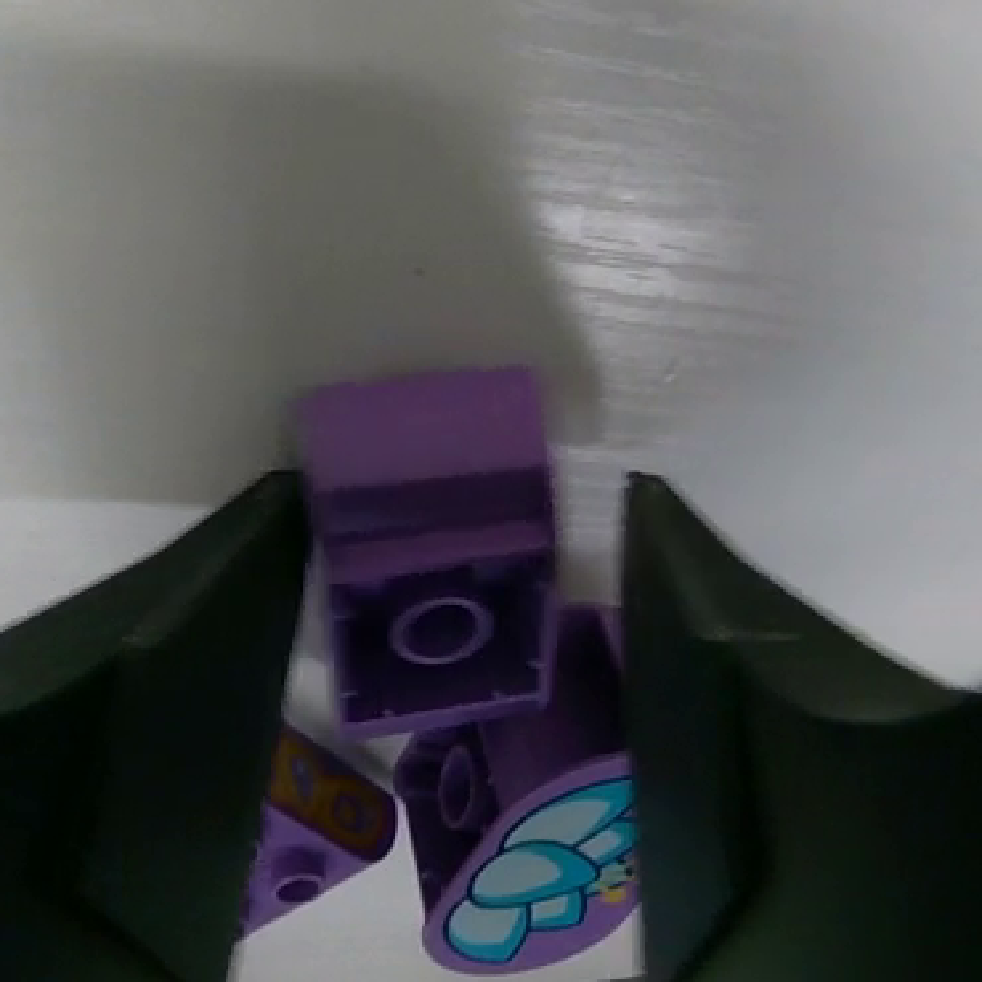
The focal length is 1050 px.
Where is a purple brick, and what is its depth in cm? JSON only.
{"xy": [425, 465], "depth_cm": 12.9}
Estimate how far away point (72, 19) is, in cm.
10.6
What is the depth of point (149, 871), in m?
0.086
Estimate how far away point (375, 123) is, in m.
0.119
